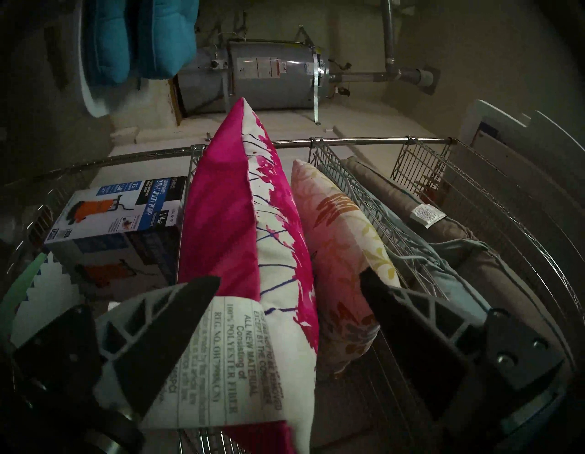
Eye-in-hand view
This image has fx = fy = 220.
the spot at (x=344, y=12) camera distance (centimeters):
203
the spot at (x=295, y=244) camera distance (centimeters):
23
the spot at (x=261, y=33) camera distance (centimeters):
203
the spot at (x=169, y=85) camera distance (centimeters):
161
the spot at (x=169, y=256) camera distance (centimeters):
49
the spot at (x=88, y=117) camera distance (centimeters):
37
